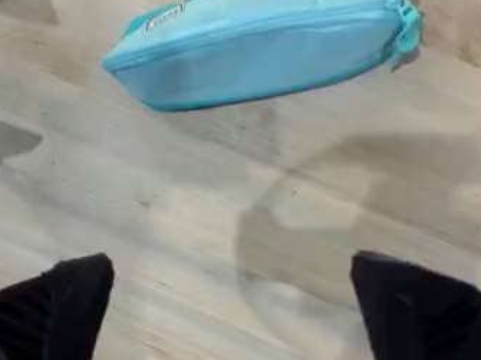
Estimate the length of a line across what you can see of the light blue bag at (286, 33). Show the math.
True span: about 22.2 cm
Opposite edges: (103, 66), (418, 11)
Span in pixels = sqrt((418 - 103)^2 + (66 - 11)^2) = 320 px
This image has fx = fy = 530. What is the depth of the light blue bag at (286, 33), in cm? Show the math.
Distance = focal length * true span / span in pixels = 530 * 22.2 / 320 = 36.8 cm
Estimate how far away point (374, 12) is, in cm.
34.3
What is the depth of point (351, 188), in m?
0.445
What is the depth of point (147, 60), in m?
0.378
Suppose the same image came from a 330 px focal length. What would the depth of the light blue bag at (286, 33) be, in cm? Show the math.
Distance = focal length * true span / span in pixels = 330 * 22.2 / 320 = 22.9 cm
